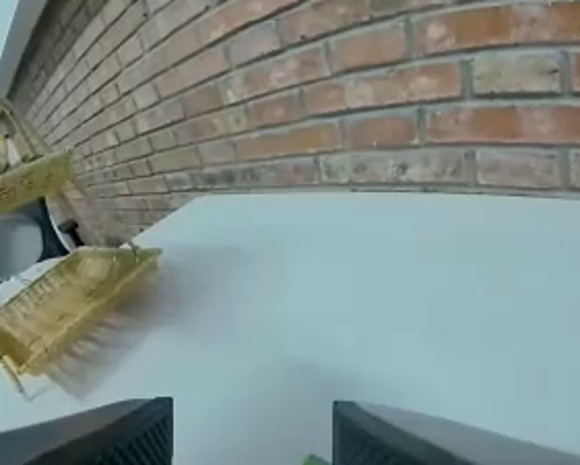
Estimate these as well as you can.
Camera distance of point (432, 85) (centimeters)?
Approx. 39.0 cm
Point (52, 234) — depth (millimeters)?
Approx. 1307 mm
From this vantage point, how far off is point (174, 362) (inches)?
Approx. 10.8 in
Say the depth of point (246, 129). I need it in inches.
Approx. 23.4 in
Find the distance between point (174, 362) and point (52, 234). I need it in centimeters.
Approx. 149.8 cm
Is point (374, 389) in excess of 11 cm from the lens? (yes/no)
Yes
